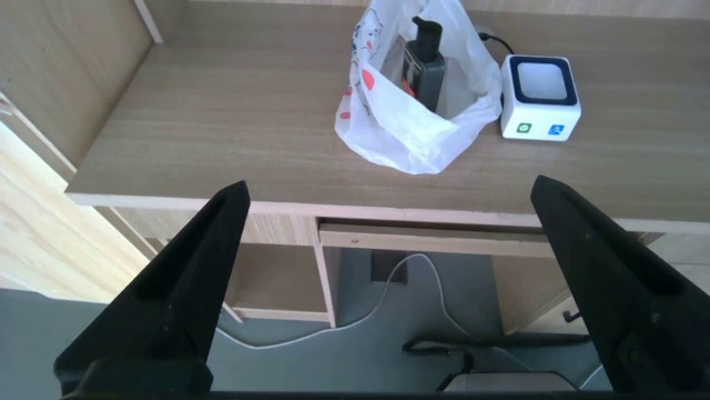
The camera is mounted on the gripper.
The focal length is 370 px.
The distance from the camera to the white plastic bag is 472 mm.
